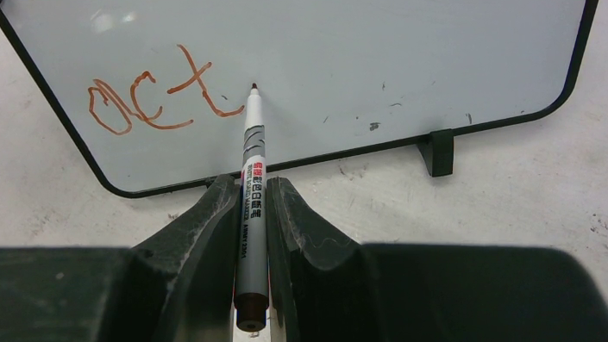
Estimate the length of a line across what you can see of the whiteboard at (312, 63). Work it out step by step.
Actual size ≈ 30.1 cm
Edges: (26, 63), (570, 63)
Size in the image = 570 − 26 = 544 px
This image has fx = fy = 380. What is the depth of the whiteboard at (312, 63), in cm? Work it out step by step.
Depth = focal length × actual size ÷ size in the image = 380 × 30.1 ÷ 544 = 21.0 cm
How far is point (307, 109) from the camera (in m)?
0.221
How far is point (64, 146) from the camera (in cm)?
31.8
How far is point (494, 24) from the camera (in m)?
0.190
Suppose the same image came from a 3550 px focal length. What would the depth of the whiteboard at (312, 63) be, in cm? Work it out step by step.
Depth = focal length × actual size ÷ size in the image = 3550 × 30.1 ÷ 544 = 196.4 cm
